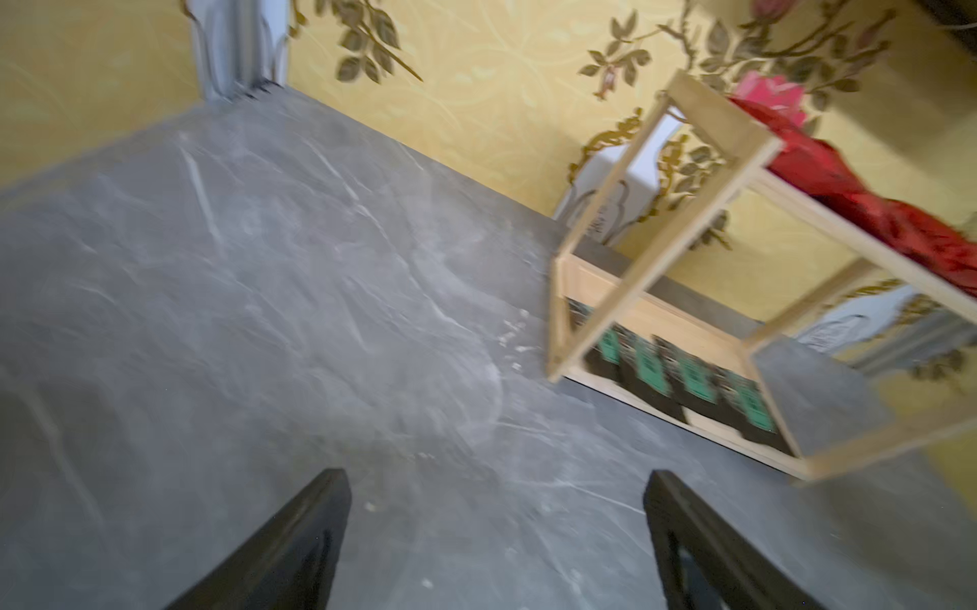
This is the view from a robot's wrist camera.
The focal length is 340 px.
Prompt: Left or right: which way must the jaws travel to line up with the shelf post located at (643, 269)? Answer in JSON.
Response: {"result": "right"}

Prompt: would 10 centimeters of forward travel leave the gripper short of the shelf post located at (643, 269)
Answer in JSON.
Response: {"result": true}

